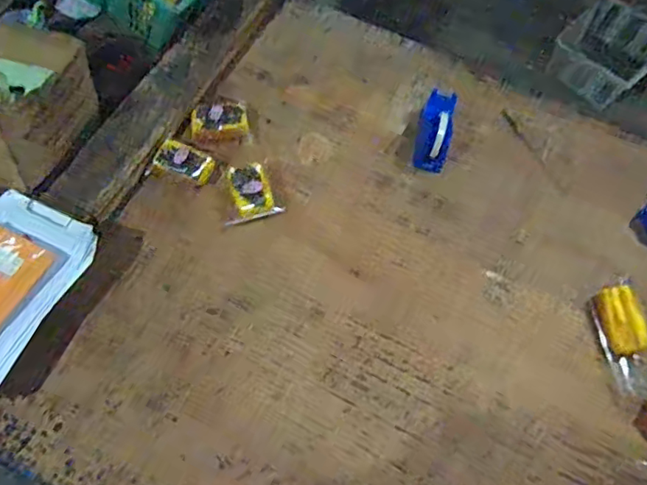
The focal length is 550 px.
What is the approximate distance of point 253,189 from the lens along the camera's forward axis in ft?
3.56

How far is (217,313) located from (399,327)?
1.101 ft

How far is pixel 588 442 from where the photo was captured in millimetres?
963

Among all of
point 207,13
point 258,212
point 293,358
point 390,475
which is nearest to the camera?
point 390,475

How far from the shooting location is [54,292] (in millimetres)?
876

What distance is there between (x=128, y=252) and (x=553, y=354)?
794 mm

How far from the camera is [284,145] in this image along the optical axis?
1176 millimetres

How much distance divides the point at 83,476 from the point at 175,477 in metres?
0.14

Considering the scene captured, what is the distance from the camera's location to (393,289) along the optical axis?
3.553 feet

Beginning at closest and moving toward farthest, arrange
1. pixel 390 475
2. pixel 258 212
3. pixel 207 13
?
pixel 390 475 → pixel 258 212 → pixel 207 13

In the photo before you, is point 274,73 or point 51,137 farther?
point 274,73

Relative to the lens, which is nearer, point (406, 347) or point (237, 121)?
point (406, 347)

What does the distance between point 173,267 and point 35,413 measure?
0.34 m

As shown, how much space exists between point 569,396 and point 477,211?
38.0cm

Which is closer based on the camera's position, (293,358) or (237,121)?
(293,358)

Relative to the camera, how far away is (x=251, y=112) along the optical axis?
120.1cm

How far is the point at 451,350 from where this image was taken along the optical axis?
3.300 feet

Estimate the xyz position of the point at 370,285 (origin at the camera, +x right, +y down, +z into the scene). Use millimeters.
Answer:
(90, 85, 1089)

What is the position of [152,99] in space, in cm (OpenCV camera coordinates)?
(-35.7, -29.9, 113.3)

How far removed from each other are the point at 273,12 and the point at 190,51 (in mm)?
235

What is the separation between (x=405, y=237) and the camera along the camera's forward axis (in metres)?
1.14

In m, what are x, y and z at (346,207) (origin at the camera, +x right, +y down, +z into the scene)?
(0.046, -0.073, 1.160)

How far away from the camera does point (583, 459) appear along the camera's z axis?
94.8cm
